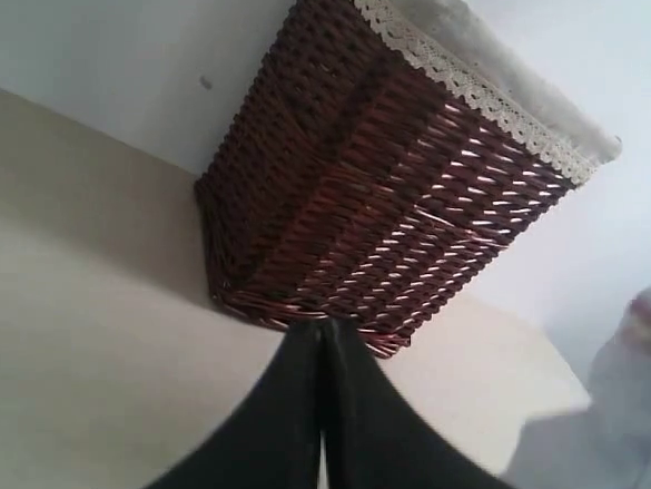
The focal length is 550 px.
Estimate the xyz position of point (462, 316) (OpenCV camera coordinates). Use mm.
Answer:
(229, 120, 932)

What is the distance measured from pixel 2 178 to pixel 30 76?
0.169 metres

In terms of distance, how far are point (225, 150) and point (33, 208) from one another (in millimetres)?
214

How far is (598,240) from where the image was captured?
1.010m

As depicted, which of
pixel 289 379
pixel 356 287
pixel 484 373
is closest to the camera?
pixel 289 379

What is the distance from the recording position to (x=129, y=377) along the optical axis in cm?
44.2

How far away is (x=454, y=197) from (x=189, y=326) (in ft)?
0.909

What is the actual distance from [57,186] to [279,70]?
0.847ft

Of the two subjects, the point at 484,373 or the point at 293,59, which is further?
the point at 484,373

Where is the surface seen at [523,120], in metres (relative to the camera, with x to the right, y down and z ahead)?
(0.171, -0.107, 0.471)

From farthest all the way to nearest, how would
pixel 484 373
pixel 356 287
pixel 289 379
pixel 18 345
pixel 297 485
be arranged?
pixel 484 373, pixel 356 287, pixel 18 345, pixel 289 379, pixel 297 485

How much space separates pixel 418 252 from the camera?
545mm

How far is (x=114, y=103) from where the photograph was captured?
665mm

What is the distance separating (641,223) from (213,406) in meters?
0.872

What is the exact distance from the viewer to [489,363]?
2.815 feet

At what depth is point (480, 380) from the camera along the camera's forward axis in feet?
2.608

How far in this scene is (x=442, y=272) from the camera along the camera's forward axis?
0.574 m

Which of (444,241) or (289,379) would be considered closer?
(289,379)

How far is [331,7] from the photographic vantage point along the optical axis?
50.6 cm

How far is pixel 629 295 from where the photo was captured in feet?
3.782

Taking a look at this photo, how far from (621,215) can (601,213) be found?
4.6 centimetres

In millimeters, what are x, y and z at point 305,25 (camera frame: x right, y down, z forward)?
(-20, -221, 542)
